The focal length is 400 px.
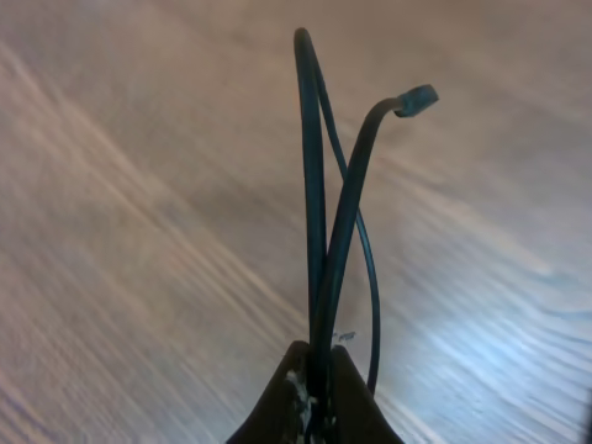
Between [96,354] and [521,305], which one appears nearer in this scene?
[521,305]

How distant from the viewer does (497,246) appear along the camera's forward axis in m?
0.242

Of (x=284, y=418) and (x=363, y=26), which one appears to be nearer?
(x=284, y=418)

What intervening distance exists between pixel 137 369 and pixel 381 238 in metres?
0.180

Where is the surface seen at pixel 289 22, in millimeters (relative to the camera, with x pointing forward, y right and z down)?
(296, -4, -147)

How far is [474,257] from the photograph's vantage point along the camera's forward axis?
0.799ft

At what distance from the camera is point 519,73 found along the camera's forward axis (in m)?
0.258

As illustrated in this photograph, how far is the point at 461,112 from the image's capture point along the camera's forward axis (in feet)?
0.856

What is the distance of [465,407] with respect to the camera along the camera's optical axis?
0.228 m

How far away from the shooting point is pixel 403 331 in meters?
0.243

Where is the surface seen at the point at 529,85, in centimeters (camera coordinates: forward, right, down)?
(25.5, 15.6, -9.1)

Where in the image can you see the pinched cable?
(315, 185)

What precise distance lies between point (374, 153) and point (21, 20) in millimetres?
307

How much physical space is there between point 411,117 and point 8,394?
0.328 meters

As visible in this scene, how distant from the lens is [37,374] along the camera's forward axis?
0.279 meters

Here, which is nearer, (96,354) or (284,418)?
(284,418)

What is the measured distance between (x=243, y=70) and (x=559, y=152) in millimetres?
223

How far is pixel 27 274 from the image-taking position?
29.4 cm
